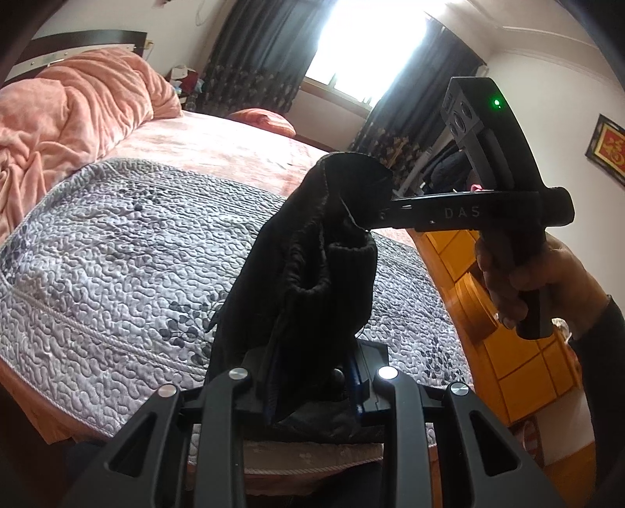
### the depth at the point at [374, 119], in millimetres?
About 2778 millimetres from the camera.

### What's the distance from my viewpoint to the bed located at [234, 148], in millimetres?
The camera is 1001 millimetres from the bed located at [234, 148].

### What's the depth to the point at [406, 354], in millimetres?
Approximately 560 millimetres.

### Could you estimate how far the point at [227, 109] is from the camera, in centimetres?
Its depth is about 251.8 centimetres.

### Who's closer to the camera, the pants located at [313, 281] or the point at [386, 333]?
Pretty sure it's the pants located at [313, 281].

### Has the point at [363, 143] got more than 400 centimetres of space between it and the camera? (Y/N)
N.

